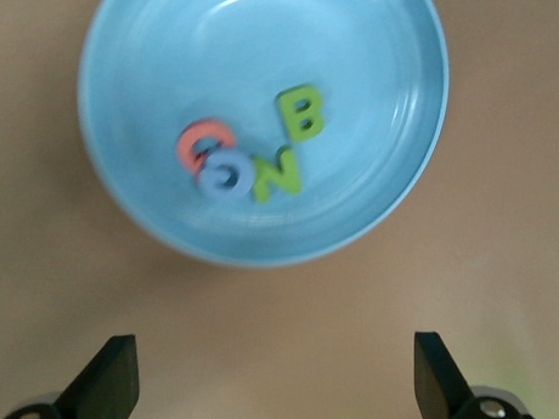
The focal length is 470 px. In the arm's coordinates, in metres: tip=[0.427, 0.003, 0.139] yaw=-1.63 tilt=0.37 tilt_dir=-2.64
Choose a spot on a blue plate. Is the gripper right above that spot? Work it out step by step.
Blue plate: pixel (255, 10)
Going straight down, the gripper lands at: (241, 186)
Gap right in the picture ≈ 0.014 m
Gap up in the picture ≈ 0.097 m
Picture right, in the arm's axes = (cos(yaw), sin(yaw)) = (cos(-1.63), sin(-1.63)) = (-0.059, -0.998)
Picture up, in the arm's axes = (-sin(yaw), cos(yaw)) = (0.998, -0.059)
Move = gap right × picture right + gap up × picture up = 0.014 × (-0.059, -0.998) + 0.097 × (0.998, -0.059) = (0.096, -0.020) m
New position = tip + move = (0.427, 0.003) + (0.096, -0.020) = (0.523, -0.017) m
Distance to move = √(0.096² + (-0.020)²) = 0.098 m
Lined up (within 0.02 m)? 0.098 ≥ 0.02, so no
